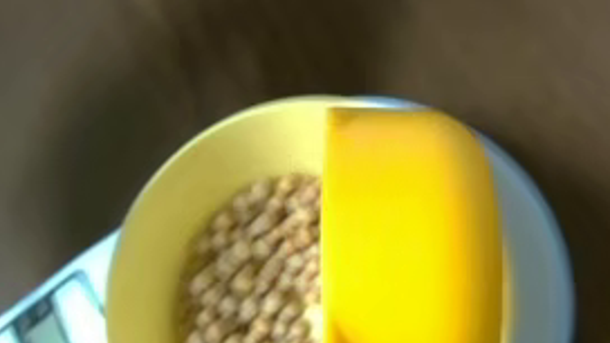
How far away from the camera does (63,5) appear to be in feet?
1.208

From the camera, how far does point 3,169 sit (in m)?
0.345

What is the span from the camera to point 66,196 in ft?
1.084

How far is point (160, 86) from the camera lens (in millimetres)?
336

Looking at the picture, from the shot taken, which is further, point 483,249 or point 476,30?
point 476,30

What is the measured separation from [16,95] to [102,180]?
0.069m

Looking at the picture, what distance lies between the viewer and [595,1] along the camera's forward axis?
0.296 meters

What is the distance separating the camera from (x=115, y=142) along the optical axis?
333 mm

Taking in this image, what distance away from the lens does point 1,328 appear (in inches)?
11.81

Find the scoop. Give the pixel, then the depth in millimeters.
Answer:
(407, 256), 119 millimeters

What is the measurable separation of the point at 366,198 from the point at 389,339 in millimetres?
24

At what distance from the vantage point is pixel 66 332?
0.288 m

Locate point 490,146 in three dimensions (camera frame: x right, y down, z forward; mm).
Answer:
(67, -8, 266)

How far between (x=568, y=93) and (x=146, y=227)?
0.170 metres

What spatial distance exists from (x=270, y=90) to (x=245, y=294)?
4.54 inches

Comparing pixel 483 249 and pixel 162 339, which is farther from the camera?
pixel 162 339

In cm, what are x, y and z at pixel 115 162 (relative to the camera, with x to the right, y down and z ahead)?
(-8.5, -0.3, 32.9)

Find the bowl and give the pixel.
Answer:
(155, 279)

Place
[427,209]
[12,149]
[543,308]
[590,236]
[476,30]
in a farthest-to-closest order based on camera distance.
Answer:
1. [12,149]
2. [476,30]
3. [590,236]
4. [543,308]
5. [427,209]
